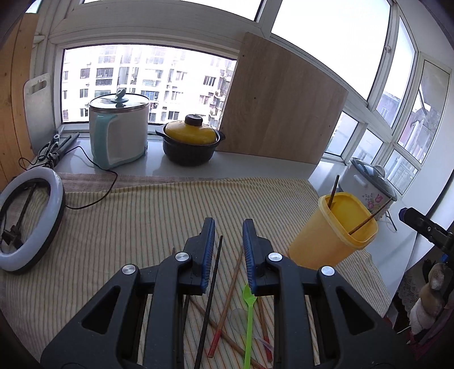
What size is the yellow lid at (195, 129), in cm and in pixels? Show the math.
Physical span ≈ 13.8 cm
Endpoints: (165, 126), (215, 131)
Apparent span = sqrt((215 - 165)^2 + (131 - 126)^2) = 50 px
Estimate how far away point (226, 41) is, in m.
0.402
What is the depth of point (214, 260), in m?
0.272
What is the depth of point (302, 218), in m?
0.421
